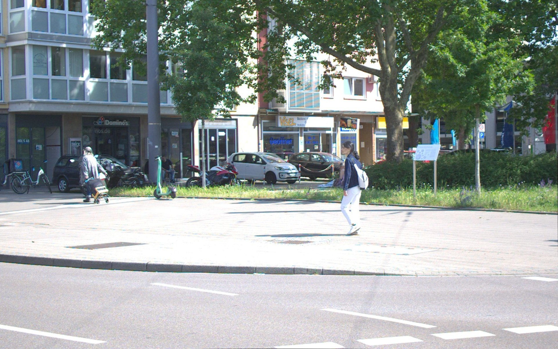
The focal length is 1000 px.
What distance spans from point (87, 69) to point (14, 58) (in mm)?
3018

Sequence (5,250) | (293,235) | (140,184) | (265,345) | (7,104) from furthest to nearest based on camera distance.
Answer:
1. (7,104)
2. (140,184)
3. (293,235)
4. (5,250)
5. (265,345)

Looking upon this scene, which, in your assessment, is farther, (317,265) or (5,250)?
(5,250)

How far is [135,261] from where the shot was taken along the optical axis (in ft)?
44.2

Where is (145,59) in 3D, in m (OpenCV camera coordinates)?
(-4.72, -3.96, 35.68)

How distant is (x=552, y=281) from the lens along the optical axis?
38.7 ft

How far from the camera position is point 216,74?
29645 millimetres

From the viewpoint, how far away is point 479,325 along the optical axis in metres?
8.53

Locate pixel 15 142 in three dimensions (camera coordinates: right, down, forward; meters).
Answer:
(-10.71, -1.15, 40.78)

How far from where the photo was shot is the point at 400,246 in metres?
15.8

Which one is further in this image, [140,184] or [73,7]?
[73,7]

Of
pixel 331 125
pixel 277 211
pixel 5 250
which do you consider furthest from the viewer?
pixel 331 125

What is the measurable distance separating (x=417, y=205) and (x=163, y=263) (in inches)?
419

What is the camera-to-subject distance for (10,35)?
133 ft

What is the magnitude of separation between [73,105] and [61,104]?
0.57 meters

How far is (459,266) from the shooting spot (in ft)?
43.6

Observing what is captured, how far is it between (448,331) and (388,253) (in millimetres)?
6523

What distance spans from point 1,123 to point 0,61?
8.25ft

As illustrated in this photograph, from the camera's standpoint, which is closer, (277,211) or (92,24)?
(277,211)

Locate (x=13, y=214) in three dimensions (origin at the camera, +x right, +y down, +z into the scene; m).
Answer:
(-6.23, 1.01, 23.53)

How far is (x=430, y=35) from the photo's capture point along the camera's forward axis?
40.9 m

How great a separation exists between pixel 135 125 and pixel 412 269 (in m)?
34.6

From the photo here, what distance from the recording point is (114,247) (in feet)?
50.1
